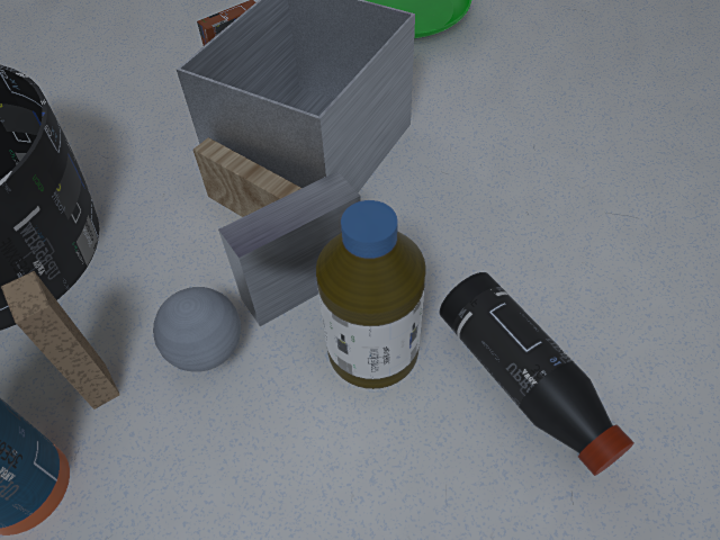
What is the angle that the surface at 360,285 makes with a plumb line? 36°
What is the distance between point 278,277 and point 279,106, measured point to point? 0.118 m
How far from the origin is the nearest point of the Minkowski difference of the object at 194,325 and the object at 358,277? 0.057 m
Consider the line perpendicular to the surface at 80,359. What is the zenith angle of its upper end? 90°
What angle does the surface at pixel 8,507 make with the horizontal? 90°
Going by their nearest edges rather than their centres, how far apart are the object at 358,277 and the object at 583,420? 0.016 m
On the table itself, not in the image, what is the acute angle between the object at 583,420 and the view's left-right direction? 58°
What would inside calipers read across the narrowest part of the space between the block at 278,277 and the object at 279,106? 0.021 m
